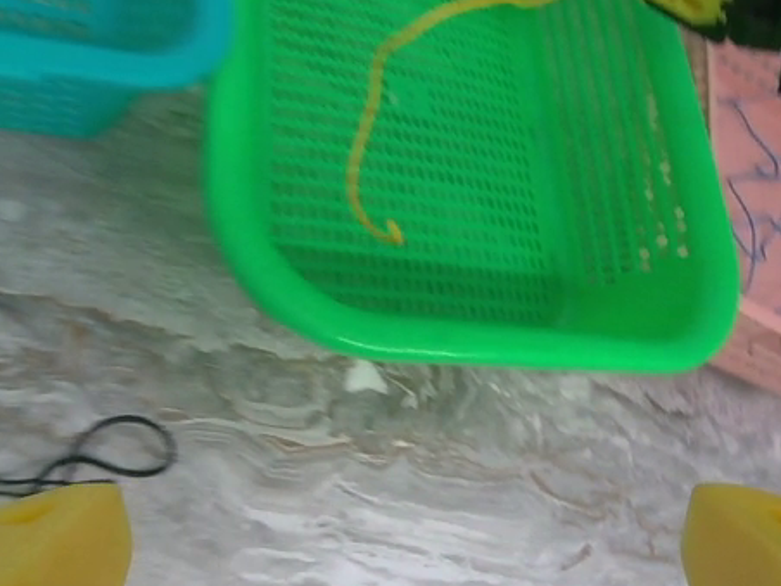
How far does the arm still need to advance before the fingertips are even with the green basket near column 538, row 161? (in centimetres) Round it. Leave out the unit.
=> 36
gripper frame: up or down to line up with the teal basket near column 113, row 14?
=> up
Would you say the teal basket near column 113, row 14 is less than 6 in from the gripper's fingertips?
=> Nope
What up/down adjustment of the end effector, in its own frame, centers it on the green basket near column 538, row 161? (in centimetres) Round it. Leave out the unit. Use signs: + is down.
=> 6
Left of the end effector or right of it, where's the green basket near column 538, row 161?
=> right
